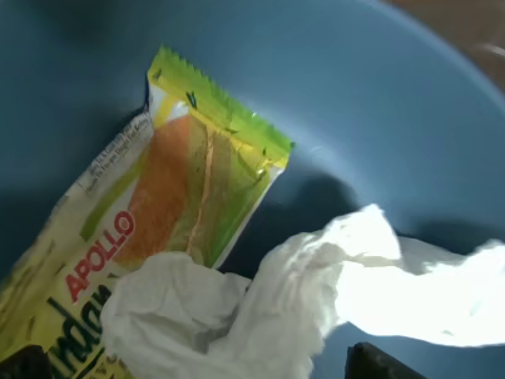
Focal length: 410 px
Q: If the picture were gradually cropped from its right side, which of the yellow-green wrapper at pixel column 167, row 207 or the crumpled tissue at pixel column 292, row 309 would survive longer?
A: The yellow-green wrapper.
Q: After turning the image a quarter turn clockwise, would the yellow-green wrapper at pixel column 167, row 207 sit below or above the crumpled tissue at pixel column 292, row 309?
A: Above.
